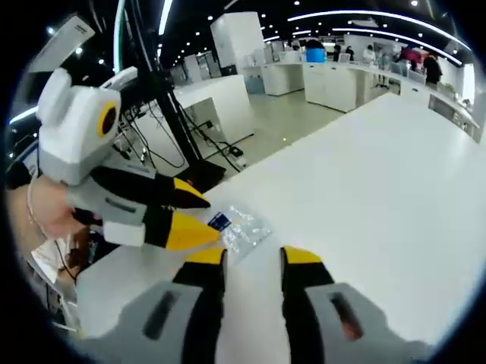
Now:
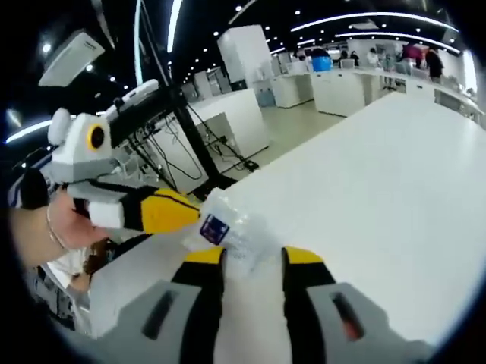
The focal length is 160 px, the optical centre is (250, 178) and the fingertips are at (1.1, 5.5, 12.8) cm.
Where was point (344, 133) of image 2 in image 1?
[339, 132]
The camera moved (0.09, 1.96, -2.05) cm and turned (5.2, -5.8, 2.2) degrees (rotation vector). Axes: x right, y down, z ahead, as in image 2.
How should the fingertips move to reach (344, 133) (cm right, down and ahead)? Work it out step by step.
Match in image 1: (339, 132)
Lens distortion: too large to triangulate
Depth by eye ≈ 24.0 cm
Right of the camera ≈ 16.6 cm
Down from the camera ≈ -7.9 cm
Offset = (right, down, depth) − fingertips = (16.6, -7.9, 24.0) − (1.1, 5.5, 12.8) = (15.5, -13.4, 11.2) cm
Between the fingers? no
